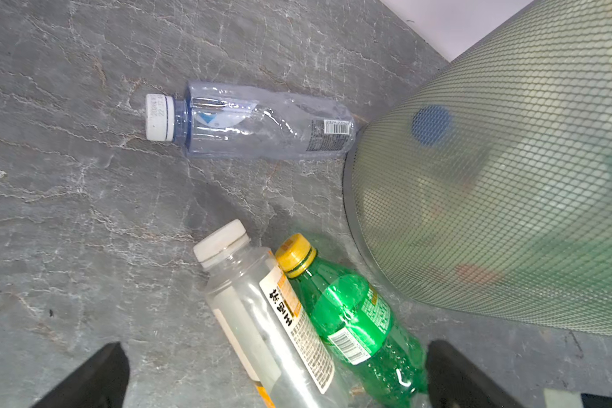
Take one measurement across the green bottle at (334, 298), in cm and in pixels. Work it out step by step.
Physical size: about 15.2 cm
Endpoints: (285, 242), (416, 392)
Apparent size = sqrt((416 - 285)^2 + (392 - 242)^2) = 199 px
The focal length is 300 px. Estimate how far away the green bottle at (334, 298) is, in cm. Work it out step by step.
Depth = focal length * physical size / apparent size = 300 * 15.2 / 199 = 22.9 cm
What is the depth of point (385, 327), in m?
0.23
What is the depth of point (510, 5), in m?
0.42
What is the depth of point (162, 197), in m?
0.24
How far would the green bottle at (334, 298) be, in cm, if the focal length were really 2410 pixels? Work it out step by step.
Depth = focal length * physical size / apparent size = 2410 * 15.2 / 199 = 184.1 cm
